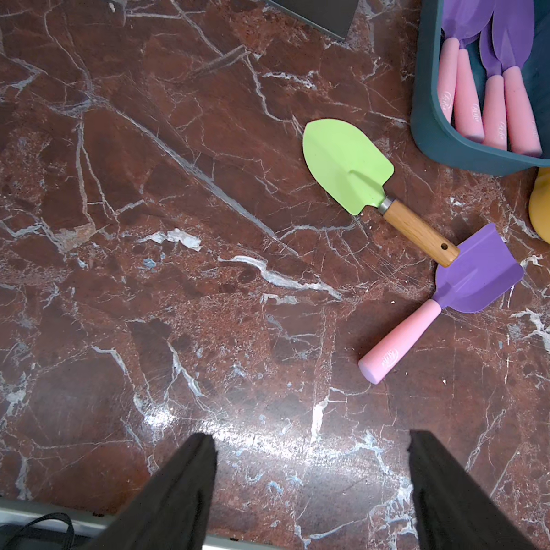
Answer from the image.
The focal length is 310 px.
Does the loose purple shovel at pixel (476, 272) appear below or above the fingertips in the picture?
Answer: above
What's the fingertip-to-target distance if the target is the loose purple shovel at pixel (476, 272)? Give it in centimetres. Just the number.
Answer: 30.2
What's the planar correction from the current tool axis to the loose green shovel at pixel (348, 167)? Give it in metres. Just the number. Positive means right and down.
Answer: 0.040, -0.036
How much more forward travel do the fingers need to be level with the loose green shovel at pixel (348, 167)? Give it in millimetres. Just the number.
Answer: 271
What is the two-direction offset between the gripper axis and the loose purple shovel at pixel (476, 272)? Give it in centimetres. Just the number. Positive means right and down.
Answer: 17.9, 6.0
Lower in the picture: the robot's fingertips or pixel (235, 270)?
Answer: the robot's fingertips
